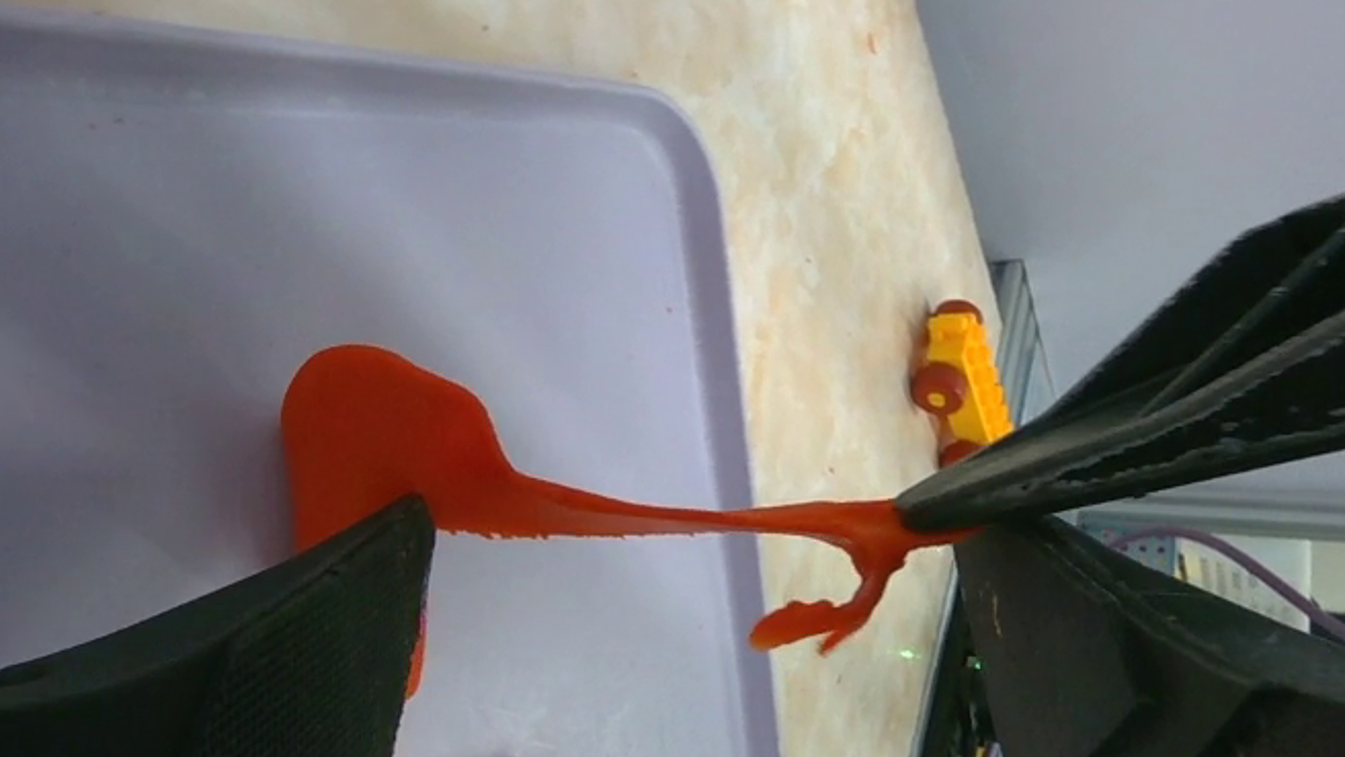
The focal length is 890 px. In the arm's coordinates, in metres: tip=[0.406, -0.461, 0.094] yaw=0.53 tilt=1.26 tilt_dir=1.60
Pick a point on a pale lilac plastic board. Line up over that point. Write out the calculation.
Pale lilac plastic board: pixel (144, 206)
Where the gripper would land: (705, 511)
Gap right in the image ≈ -0.063 m
Gap up in the image ≈ 0.047 m
Image right, in the arm's axes = (cos(yaw), sin(yaw)) = (cos(0.53), sin(0.53)) = (0.863, 0.506)
Image up, in the arm's axes = (-sin(yaw), cos(yaw)) = (-0.506, 0.863)
Move = gap right × image right + gap up × image up = -0.063 × (0.863, 0.506) + 0.047 × (-0.506, 0.863) = (-0.078, 0.009) m
New position = tip + move = (0.406, -0.461) + (-0.078, 0.009) = (0.328, -0.452) m
Distance to move = √((-0.078)² + 0.009²) = 0.079 m
Lined up to begin with (within 0.02 m)? 0.079 ≥ 0.02, so no
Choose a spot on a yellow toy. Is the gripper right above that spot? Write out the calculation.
Yellow toy: pixel (954, 384)
Where the gripper would land: (705, 511)
Gap right in the image ≈ 0.315 m
Gap up in the image ≈ 0.060 m
Image right, in the arm's axes = (cos(yaw), sin(yaw)) = (cos(0.53), sin(0.53)) = (0.863, 0.506)
Image up, in the arm's axes = (-sin(yaw), cos(yaw)) = (-0.506, 0.863)
Move = gap right × image right + gap up × image up = 0.315 × (0.863, 0.506) + 0.060 × (-0.506, 0.863) = (0.241, 0.211) m
New position = tip + move = (0.406, -0.461) + (0.241, 0.211) = (0.647, -0.250) m
Distance to move = √(0.241² + 0.211²) = 0.320 m
Lined up (within 0.02 m)? 0.320 ≥ 0.02, so no
